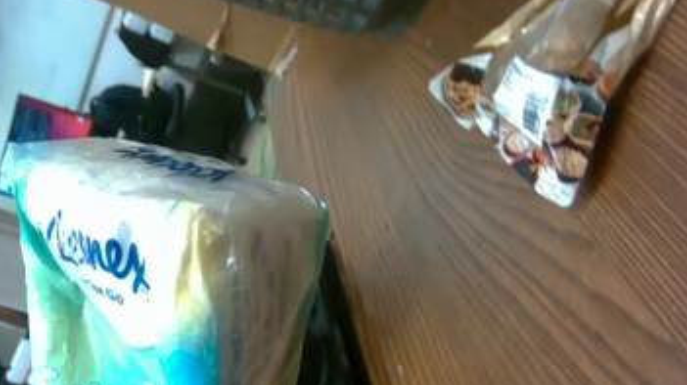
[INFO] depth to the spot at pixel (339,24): 65 cm
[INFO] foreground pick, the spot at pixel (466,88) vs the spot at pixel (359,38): the spot at pixel (466,88)
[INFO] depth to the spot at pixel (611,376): 32 cm
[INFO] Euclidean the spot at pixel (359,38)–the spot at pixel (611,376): 53 cm
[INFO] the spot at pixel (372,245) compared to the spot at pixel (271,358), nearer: the spot at pixel (271,358)
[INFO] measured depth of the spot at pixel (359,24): 65 cm
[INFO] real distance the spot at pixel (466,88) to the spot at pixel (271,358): 39 cm
